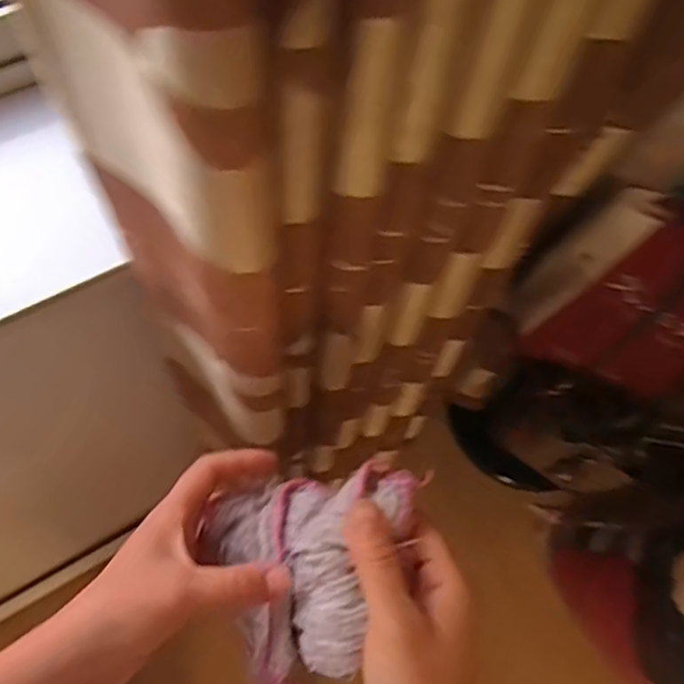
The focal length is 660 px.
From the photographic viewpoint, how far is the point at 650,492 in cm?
131.2

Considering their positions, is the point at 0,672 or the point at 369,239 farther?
the point at 369,239

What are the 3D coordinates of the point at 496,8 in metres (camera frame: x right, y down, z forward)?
(0.089, -0.193, 0.374)

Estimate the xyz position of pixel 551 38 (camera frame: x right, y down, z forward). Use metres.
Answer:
(0.140, -0.205, 0.439)

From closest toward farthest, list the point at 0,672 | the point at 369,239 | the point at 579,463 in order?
the point at 0,672, the point at 369,239, the point at 579,463

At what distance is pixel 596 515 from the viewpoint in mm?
1381

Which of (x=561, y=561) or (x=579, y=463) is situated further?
(x=561, y=561)

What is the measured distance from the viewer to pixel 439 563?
36.2 centimetres

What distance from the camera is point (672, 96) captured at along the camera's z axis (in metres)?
0.71

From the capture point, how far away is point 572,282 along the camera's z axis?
0.87 m

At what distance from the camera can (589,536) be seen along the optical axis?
1.38 m

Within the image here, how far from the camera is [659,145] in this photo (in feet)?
2.50

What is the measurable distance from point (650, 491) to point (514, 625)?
1.409 ft

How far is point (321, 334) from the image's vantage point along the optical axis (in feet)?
1.95

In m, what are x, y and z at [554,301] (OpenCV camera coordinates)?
(0.279, -0.056, 0.896)

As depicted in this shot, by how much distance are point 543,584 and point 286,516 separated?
1.24 m

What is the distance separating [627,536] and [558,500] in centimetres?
18.2

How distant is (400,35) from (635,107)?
0.50 m

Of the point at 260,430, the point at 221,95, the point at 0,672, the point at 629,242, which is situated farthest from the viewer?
the point at 629,242

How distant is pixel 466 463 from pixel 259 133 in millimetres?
1313

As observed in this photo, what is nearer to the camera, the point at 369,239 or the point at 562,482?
the point at 369,239

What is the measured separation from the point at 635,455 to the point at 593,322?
27.8 cm

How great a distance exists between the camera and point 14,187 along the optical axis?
2.502ft
